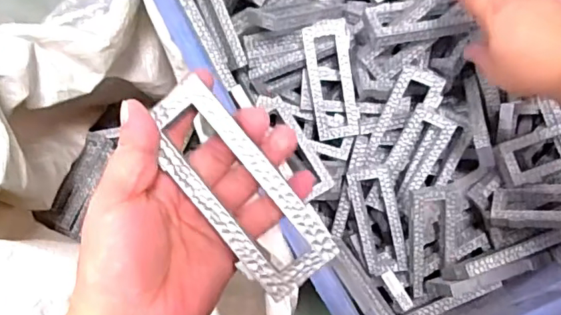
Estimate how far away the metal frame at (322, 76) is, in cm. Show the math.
Opposite edges: (323, 19), (340, 139)
Physical span ≈ 12.2 cm
Apparent span = √((340 - 323)² + (139 - 19)²) = 121 px
Focal length ≈ 520 px
Distance from the camera = focal length · physical span / apparent span = 520 · 12.2 / 121 = 52.4 cm
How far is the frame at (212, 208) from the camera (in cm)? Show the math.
Opposite edges: (158, 102), (309, 277)
Physical span ≈ 11.3 cm
Apparent span = √((309 - 158)² + (277 - 102)²) = 231 px
Distance from the camera = focal length · physical span / apparent span = 520 · 11.3 / 231 = 25.4 cm
